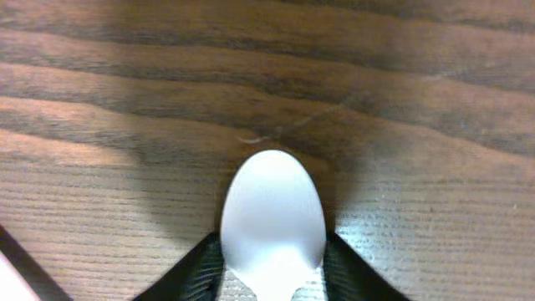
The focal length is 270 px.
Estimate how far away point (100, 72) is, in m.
0.08
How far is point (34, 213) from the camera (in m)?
0.10
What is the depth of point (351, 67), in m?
0.08
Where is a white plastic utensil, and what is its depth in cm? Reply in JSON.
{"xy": [272, 221], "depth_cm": 8.5}
